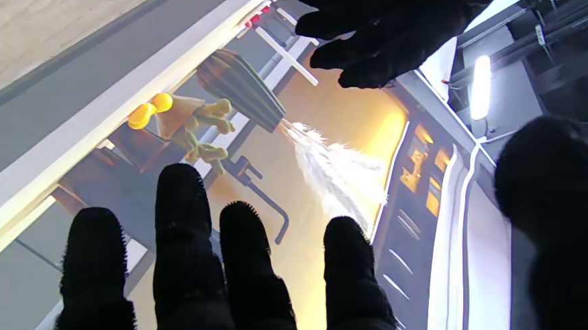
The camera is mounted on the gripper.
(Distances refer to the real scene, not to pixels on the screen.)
The distance of the point at 329,132 from the point at 136,123 is about 0.476 meters.
The picture puts the point at 156,93 at a depth of 0.644 meters.
From the viewpoint of this photo, the point at 136,123 is 0.592 meters away.
The z-distance from the camera to the point at 260,163 is 0.732 meters.
The point at 194,59 is at a depth of 0.735 meters.
Of the point at 46,53 and the point at 328,97, nearest the camera position is the point at 46,53.
The range from the camera to the point at 329,132 is 0.919 meters.
